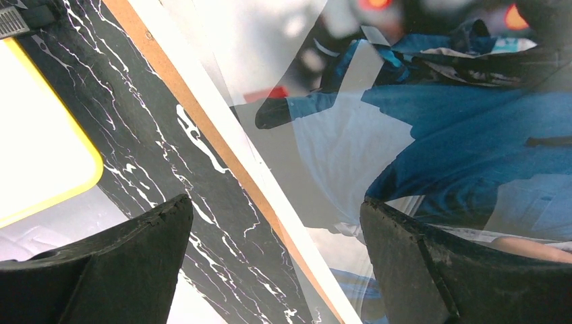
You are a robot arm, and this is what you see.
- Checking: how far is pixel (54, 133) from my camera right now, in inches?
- 8.0 in
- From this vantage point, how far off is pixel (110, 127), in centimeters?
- 22.9 cm
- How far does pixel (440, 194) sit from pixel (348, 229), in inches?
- 2.2 in
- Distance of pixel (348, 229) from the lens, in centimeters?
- 16.8 cm
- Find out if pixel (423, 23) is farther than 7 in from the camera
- No
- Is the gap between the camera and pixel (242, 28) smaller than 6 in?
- Yes
